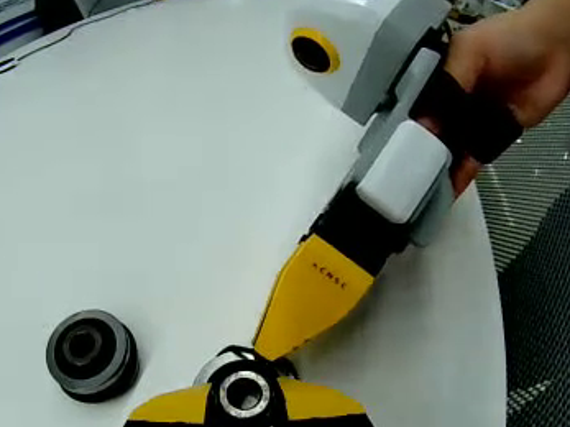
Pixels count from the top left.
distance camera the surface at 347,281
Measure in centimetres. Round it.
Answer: approx. 13 centimetres
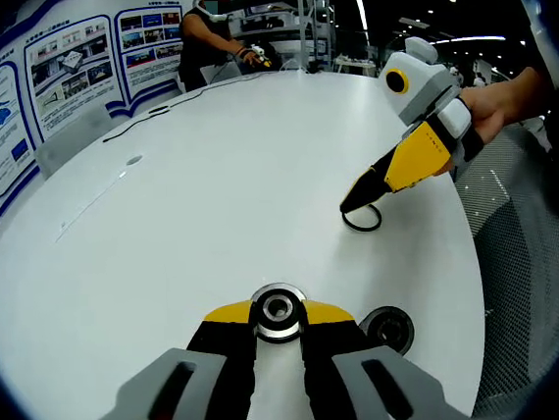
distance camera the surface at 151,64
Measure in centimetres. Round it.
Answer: approx. 151 centimetres
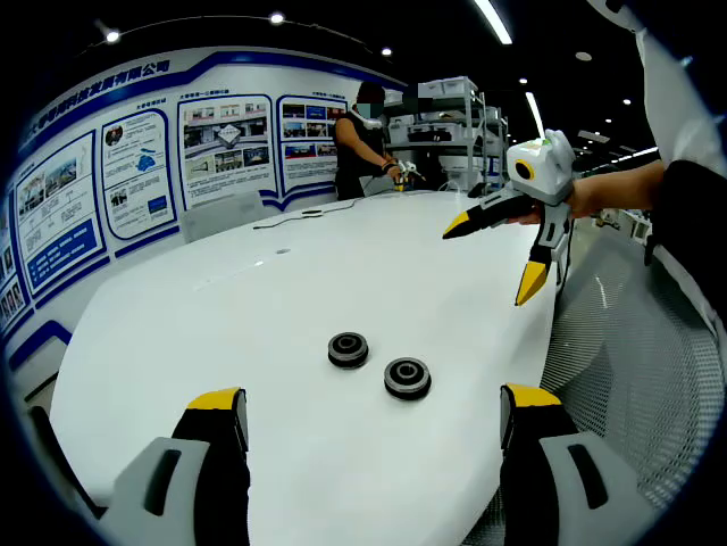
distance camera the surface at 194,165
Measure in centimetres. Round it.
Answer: approx. 146 centimetres
